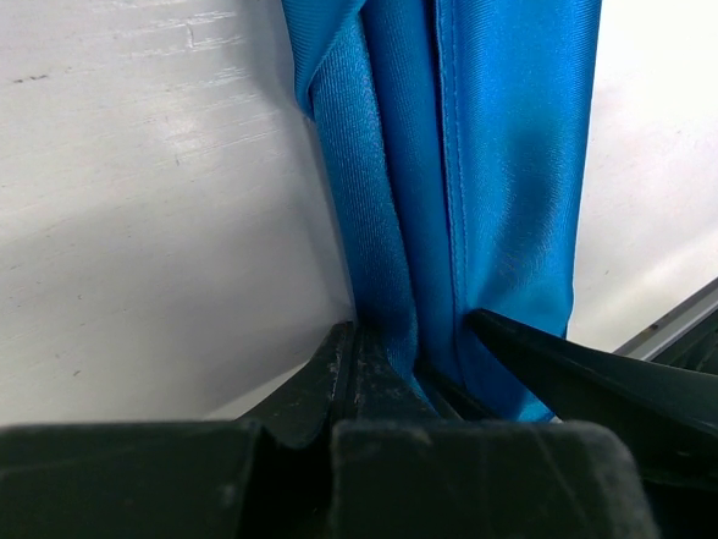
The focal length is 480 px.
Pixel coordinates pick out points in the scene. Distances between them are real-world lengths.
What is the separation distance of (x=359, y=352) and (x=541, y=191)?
0.09m

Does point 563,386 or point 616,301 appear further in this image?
point 616,301

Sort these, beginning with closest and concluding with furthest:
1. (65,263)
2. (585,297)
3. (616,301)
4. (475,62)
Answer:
1. (65,263)
2. (475,62)
3. (585,297)
4. (616,301)

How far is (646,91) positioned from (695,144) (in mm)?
68

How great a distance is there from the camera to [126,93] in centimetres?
9.0

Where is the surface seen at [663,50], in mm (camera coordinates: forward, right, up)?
(175, 113, 81)

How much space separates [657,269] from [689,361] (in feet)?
0.45

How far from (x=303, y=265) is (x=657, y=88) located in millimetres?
159

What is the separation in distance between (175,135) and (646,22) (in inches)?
6.33

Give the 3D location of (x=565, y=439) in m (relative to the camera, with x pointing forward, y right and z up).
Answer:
(0.032, 0.014, -0.012)

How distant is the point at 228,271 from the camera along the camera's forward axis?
0.12 metres

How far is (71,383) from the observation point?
0.363ft

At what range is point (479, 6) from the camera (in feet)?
0.37

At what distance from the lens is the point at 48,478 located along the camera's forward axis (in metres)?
0.03

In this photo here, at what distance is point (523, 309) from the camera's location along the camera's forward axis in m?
0.18

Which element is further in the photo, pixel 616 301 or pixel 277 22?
pixel 616 301

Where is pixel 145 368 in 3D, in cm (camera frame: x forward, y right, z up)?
(12.0, -5.3, -2.5)

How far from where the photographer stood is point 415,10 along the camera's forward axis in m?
0.10

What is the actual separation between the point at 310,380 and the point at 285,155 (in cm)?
5.2

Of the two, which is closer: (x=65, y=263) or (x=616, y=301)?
(x=65, y=263)

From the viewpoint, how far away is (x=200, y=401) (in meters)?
0.13

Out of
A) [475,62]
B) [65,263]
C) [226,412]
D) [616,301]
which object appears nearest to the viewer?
[65,263]

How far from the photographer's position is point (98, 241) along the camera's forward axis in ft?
0.33
